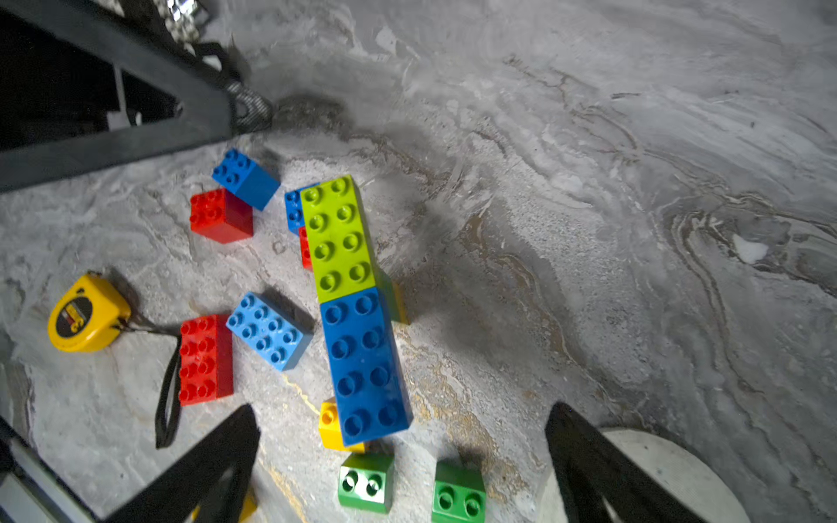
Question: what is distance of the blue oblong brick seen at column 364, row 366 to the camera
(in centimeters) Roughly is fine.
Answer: 14

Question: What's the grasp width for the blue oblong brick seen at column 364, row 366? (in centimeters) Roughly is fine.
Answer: 3

